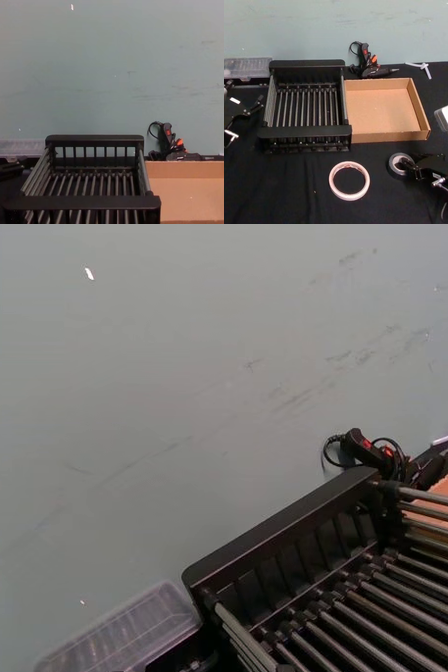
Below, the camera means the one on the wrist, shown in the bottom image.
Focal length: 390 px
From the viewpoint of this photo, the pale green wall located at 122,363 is 371 mm away.
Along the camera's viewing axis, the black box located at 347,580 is 391 mm out.
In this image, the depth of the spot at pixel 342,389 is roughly 494 mm.
